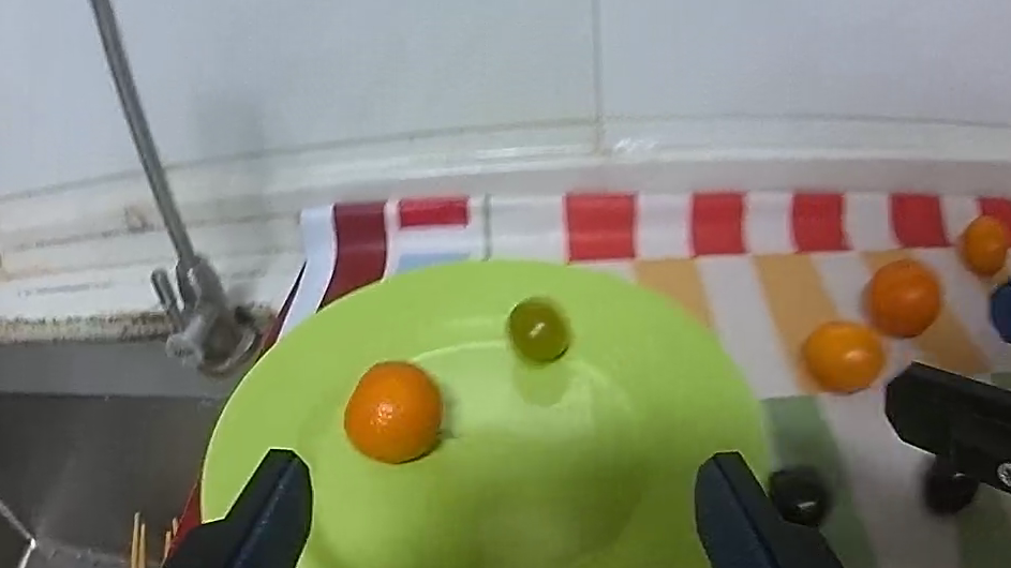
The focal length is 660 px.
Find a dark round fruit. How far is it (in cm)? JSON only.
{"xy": [803, 493], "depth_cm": 20.4}
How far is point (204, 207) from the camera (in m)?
0.391
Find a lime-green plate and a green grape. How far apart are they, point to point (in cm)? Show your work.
Lime-green plate: pixel (511, 561), depth ~ 21.9 cm
Green grape: pixel (538, 330), depth ~ 28.6 cm
Gap in the image plane ~ 7.9 cm
Depth gap = 28.6 - 21.9 = 6.7 cm
Total distance = sqrt(gap in the image plane**2 + depth gap**2) = sqrt(7.9**2 + 6.7**2) = 10.4 cm
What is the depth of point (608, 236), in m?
0.372
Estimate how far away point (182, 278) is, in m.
0.318
